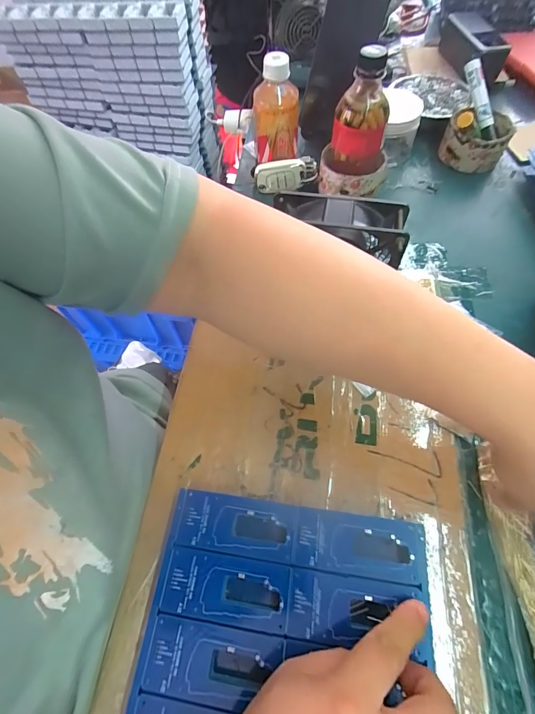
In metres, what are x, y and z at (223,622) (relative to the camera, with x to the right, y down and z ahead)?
(-0.031, 0.183, 0.266)

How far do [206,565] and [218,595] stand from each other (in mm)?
21

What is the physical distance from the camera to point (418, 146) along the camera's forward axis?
19.59 inches

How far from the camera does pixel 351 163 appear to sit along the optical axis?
0.413 metres

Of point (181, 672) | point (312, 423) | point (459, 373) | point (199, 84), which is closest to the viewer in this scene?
point (459, 373)

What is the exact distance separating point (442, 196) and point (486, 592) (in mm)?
439

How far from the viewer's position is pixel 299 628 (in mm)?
262

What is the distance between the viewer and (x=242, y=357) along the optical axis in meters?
0.374

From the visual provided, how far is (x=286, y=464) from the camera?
12.88 inches

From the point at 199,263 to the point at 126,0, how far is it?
66.6cm

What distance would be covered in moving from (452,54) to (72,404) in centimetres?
80.0

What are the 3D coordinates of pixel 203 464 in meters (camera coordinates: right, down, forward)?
(-0.058, 0.095, 0.331)

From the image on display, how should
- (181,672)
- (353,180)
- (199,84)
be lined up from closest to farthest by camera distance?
(181,672) < (353,180) < (199,84)

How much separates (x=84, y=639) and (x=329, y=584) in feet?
0.550

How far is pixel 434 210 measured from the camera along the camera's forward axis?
1.509ft

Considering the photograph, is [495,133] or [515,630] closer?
[515,630]

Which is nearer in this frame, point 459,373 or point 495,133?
point 459,373

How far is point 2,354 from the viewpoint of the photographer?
0.677ft

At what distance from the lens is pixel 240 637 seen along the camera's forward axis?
262 mm

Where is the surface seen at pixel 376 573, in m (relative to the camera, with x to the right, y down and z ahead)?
(0.078, 0.154, 0.273)

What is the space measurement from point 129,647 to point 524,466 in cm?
29.3

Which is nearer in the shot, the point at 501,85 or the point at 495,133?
the point at 495,133

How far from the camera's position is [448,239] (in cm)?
43.4
